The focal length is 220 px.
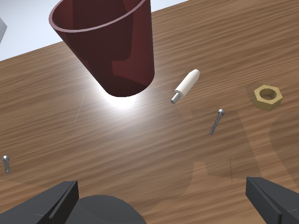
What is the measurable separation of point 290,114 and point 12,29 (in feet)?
7.40

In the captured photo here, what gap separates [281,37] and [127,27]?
17.4 cm

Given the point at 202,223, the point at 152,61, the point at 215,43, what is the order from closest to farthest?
the point at 202,223 < the point at 152,61 < the point at 215,43

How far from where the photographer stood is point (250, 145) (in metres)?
0.17

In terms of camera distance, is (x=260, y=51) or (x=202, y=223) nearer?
(x=202, y=223)

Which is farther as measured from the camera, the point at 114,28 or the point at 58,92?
the point at 58,92

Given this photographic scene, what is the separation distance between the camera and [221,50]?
0.791 feet

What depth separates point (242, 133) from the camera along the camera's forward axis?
0.577 feet

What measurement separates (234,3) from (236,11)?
0.76 inches

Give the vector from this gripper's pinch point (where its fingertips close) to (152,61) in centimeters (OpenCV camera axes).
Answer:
(-0.3, -9.2, 10.1)

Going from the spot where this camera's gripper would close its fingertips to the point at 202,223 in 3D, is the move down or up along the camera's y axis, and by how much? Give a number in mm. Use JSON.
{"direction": "down", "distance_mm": 33}

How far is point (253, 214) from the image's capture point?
14.0cm

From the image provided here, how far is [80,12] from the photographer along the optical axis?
0.21 meters

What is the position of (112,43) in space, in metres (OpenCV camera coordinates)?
(-0.028, -0.053, 0.166)

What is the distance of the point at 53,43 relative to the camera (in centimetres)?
157.1

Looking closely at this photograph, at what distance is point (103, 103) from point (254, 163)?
15.2cm

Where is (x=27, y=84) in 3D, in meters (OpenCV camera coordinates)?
(-0.158, -0.035, 0.281)

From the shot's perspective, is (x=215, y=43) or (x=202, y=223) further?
(x=215, y=43)

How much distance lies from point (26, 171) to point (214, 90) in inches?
7.55

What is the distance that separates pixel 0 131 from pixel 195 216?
22.1 cm

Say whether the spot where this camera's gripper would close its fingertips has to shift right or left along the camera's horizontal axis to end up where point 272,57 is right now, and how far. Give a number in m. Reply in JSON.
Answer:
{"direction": "right", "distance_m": 0.118}

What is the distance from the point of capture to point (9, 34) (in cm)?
181.6

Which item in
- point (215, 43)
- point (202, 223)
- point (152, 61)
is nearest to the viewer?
point (202, 223)

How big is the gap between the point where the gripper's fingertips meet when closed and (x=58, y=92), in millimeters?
192

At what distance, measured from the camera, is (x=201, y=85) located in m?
0.22

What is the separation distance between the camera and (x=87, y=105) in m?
0.23

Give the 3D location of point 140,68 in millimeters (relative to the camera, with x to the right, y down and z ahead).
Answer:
(-8, -41, 203)
